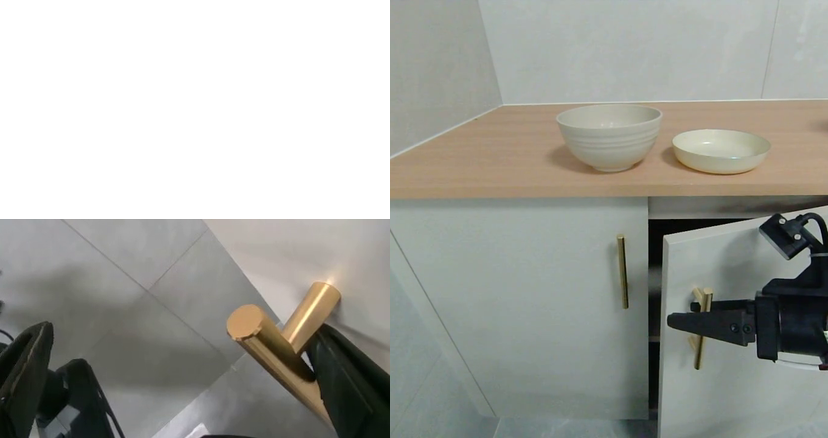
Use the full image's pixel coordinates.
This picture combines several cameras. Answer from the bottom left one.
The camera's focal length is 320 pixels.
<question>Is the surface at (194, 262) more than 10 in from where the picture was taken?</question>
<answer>Yes.</answer>
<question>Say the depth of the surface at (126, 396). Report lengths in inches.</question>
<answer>33.4 in.</answer>
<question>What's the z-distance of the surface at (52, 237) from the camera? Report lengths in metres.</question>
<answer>0.523 m.</answer>
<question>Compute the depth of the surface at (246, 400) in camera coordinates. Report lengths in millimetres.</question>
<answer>872 mm.</answer>
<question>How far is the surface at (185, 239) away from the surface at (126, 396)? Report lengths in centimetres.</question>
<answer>44.8 cm.</answer>
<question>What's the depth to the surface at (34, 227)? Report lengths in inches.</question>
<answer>19.8 in.</answer>
